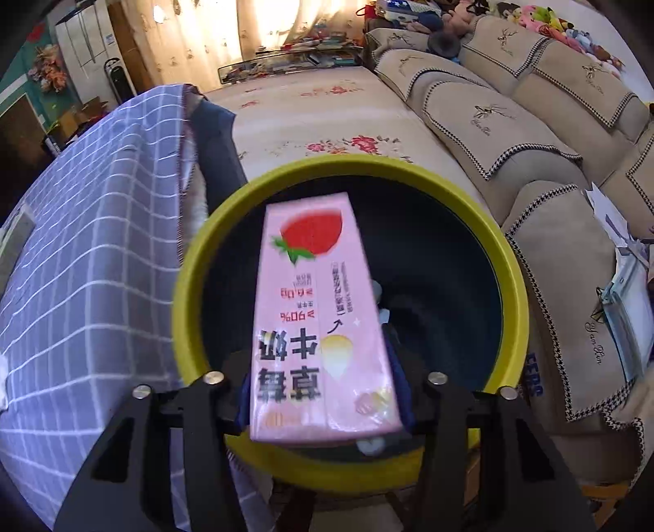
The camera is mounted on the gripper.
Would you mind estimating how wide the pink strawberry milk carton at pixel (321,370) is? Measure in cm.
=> Roughly 4.9cm.
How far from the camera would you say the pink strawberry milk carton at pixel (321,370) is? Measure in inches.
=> Roughly 3.2in.
